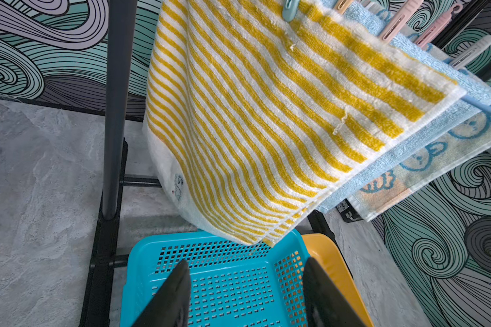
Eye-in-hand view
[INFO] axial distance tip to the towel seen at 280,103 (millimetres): 145
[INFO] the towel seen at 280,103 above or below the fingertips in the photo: above
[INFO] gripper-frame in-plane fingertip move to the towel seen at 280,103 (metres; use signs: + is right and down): [0.03, -0.02]
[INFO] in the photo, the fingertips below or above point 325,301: above
